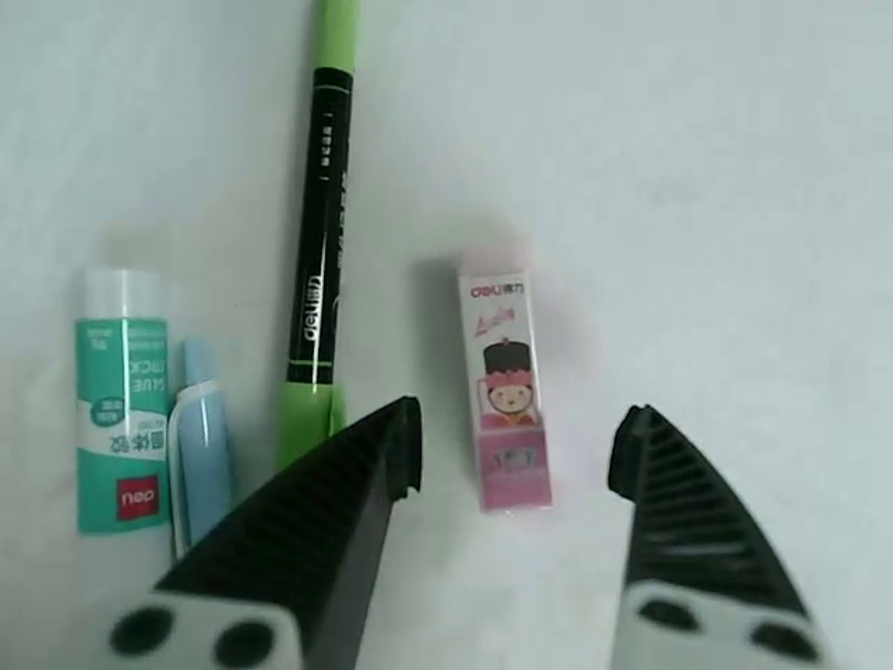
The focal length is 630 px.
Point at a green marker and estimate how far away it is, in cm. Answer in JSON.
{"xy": [314, 412], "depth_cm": 17.4}
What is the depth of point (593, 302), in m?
0.18
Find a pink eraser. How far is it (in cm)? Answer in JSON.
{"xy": [509, 362], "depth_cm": 16.5}
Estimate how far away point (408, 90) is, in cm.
19.8
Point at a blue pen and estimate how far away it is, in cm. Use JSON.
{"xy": [203, 480], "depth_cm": 17.6}
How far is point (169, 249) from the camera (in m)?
0.20
